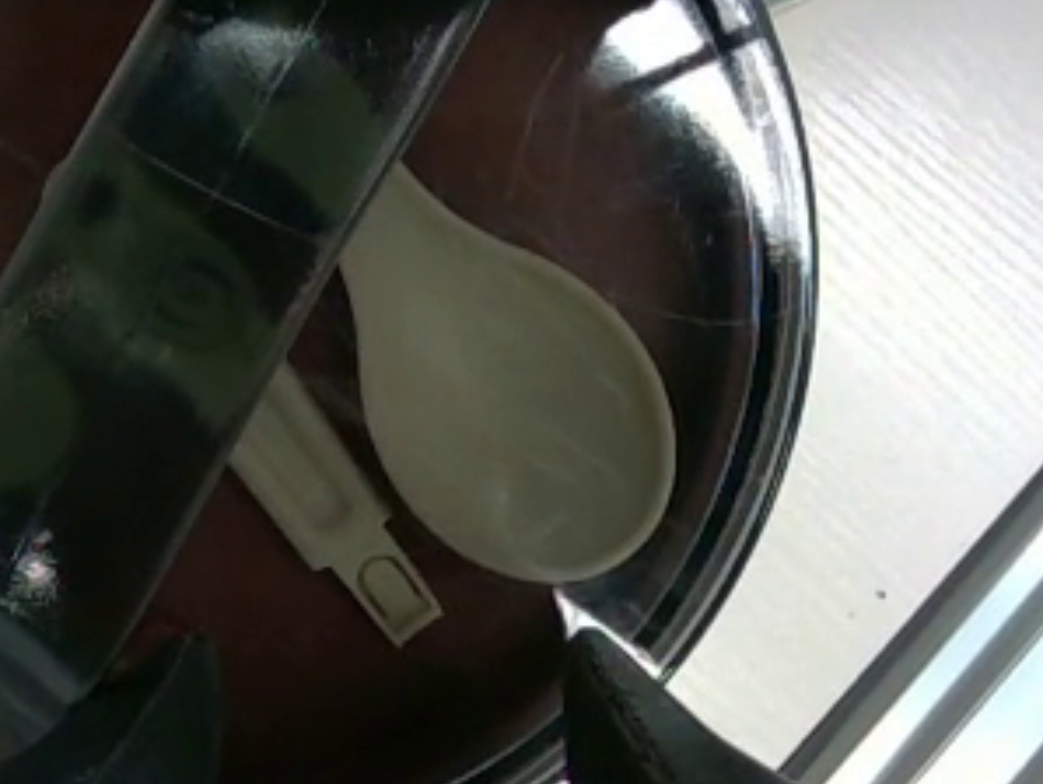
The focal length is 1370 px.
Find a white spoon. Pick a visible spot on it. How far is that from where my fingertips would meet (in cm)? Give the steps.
Where the fingertips would meet: pixel (379, 665), depth: about 14.9 cm
White spoon: pixel (512, 397), depth: about 15.9 cm
Forward = object depth - fingertip depth = 15.9 - 14.9 = 1.0 cm
Right of the fingertips: about 1.5 cm
Down from the fingertips: about -3.0 cm
Total distance = sqrt(forward^2 + right^2 + down^2) = sqrt(1.0^2 + 1.5^2 + (-3.0)^2) = 3.5 cm
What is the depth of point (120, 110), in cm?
11.1
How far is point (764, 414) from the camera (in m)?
0.157
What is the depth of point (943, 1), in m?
0.327
